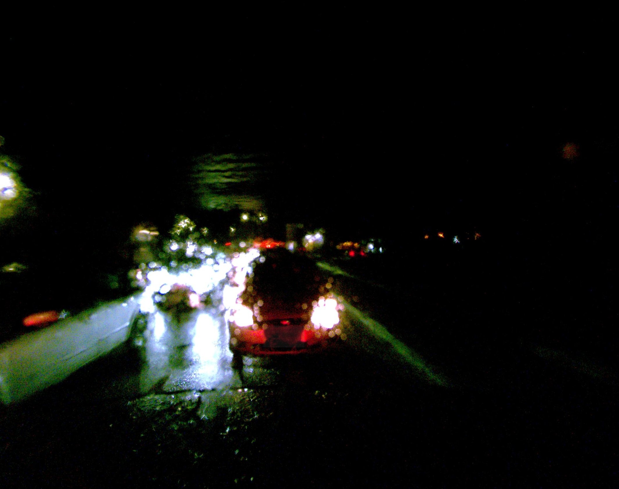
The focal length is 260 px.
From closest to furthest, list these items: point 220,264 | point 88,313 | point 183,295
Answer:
1. point 88,313
2. point 183,295
3. point 220,264

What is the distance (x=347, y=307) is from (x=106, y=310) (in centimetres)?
515

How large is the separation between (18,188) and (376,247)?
58.6m

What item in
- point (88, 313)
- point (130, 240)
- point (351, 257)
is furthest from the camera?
point (351, 257)

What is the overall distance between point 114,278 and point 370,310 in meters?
5.37

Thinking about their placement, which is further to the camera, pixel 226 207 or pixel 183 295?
pixel 226 207

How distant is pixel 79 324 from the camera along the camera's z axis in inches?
110

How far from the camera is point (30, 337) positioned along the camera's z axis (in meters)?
2.14

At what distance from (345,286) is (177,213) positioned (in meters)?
18.8

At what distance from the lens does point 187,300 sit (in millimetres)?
7864

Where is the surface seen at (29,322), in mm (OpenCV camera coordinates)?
(-2843, 791, 2413)

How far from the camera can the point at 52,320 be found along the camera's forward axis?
232cm

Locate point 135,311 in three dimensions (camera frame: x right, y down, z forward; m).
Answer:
(-2.77, 1.07, 3.95)

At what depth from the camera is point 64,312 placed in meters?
2.66

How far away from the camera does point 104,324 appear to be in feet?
10.7

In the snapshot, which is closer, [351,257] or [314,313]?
[314,313]

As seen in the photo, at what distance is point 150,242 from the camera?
22.8 m

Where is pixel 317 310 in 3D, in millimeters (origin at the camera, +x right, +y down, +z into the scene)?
(107, 948, 3805)

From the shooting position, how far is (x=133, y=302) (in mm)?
4037

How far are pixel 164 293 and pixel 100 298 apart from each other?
409 cm

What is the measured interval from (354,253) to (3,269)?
91.6 ft

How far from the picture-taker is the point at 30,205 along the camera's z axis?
11423mm

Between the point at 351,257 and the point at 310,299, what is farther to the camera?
the point at 351,257
